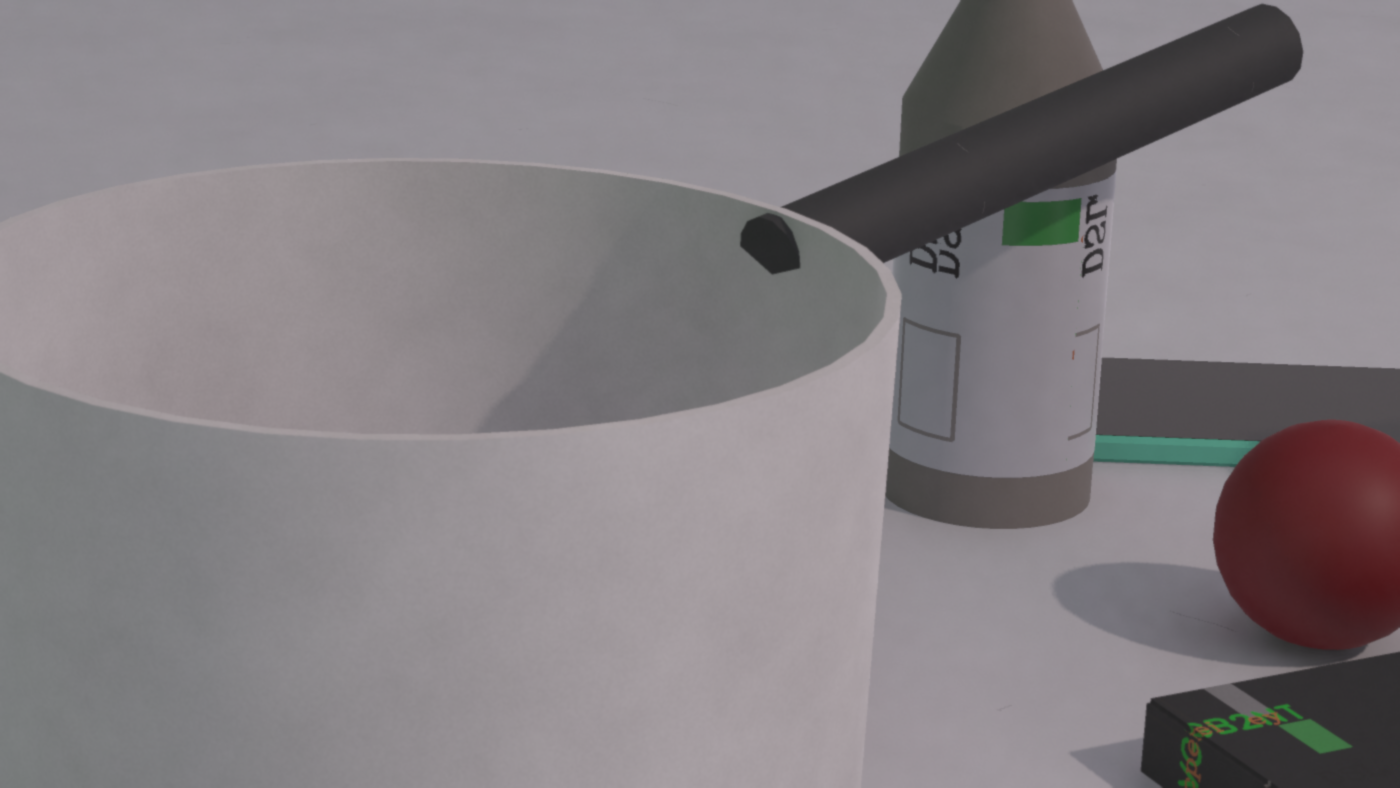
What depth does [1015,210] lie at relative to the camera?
2.546 ft

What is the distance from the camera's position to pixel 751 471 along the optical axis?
21.70 inches

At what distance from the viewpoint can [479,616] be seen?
53.4 centimetres

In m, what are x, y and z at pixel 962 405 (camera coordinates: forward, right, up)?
(0.796, 0.071, -0.003)

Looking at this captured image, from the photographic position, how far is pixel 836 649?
0.593 m

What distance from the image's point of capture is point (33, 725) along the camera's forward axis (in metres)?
0.571

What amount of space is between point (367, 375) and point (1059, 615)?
185 mm

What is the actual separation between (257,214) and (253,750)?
189 mm

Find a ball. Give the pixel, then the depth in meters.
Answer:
(1315,534), 0.703 meters

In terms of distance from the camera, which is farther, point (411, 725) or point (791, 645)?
point (791, 645)

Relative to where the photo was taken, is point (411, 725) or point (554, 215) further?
point (554, 215)

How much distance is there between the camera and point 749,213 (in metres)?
0.679

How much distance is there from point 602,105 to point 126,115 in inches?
7.88

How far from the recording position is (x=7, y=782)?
0.584 metres

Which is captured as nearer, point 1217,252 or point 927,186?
point 927,186

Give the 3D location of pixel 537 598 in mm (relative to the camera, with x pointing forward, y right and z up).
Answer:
(535, -29, -37)

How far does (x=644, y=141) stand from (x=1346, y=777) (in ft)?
2.064

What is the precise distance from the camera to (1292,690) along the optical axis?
0.666m
